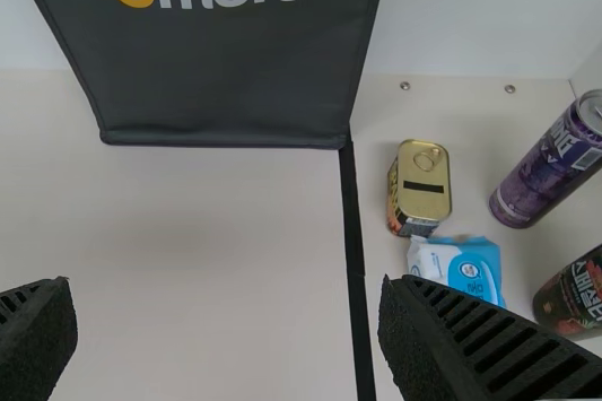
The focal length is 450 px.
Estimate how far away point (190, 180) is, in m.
0.523
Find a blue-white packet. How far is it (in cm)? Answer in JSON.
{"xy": [465, 266], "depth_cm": 42.3}
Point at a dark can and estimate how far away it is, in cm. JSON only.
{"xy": [578, 301], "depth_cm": 39.4}
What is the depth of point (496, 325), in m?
0.086
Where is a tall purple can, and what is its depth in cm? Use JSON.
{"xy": [581, 141], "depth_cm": 38.1}
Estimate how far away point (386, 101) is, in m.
0.585
